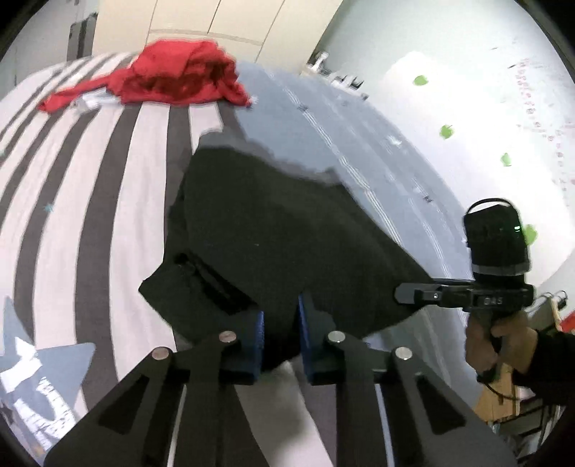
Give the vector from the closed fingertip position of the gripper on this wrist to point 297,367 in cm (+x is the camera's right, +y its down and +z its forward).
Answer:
(1.4, 9.2, 4.9)

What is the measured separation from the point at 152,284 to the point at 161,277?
1.2cm

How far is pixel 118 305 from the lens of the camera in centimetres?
14.0

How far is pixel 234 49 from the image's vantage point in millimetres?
1038

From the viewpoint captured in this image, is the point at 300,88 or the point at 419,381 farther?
the point at 300,88

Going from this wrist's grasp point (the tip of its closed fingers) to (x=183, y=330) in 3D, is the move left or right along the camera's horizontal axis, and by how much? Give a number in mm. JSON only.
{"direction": "left", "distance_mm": 75}

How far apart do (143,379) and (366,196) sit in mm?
430

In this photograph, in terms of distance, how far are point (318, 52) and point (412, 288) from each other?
5.714ft

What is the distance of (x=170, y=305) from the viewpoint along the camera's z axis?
0.492 ft

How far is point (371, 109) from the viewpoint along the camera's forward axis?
3.385 feet

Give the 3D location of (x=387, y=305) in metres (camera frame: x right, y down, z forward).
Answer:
(0.084, 0.059, 0.156)

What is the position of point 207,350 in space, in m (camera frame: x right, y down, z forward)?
(-0.027, 0.042, 0.068)

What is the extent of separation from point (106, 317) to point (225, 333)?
0.139m

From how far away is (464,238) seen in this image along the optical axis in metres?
0.578

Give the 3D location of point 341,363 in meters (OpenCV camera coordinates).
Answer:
(0.020, 0.045, 0.064)

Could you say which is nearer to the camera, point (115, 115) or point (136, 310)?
point (136, 310)

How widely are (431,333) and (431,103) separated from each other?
1.165 metres

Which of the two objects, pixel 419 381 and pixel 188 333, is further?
pixel 188 333

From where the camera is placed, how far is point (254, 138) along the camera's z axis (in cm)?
36.9

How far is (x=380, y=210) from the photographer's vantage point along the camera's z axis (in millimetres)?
400

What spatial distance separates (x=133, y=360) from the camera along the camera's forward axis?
120mm

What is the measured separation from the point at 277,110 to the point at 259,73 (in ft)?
1.173

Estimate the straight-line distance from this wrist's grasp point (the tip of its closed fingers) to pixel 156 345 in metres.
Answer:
0.114

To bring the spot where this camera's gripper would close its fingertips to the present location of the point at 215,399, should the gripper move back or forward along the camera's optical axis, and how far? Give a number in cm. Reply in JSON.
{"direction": "back", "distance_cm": 8.4}

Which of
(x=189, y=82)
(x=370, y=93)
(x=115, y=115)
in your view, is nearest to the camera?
(x=115, y=115)

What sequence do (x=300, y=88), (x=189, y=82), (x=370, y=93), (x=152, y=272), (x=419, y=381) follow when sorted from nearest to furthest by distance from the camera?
(x=419, y=381) → (x=152, y=272) → (x=189, y=82) → (x=300, y=88) → (x=370, y=93)

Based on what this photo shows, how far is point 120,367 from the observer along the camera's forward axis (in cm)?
11.2
